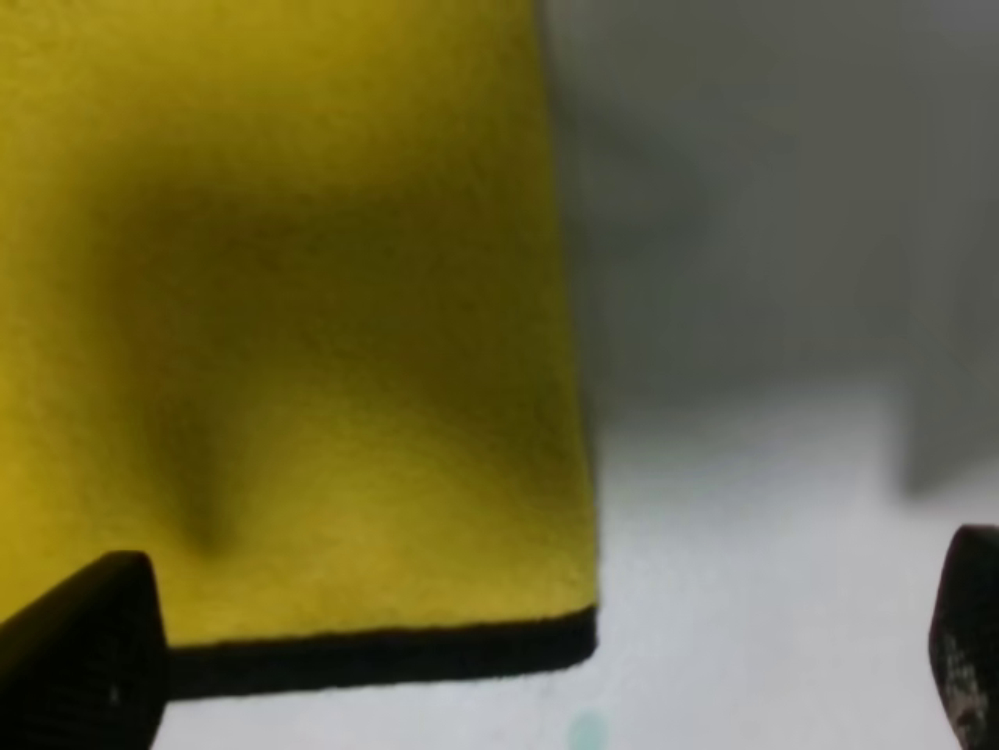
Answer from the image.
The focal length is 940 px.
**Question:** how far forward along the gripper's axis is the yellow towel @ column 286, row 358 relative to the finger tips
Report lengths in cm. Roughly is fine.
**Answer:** 2 centimeters

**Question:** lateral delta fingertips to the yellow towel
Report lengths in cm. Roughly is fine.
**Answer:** 3 centimeters to the left

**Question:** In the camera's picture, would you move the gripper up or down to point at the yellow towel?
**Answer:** up

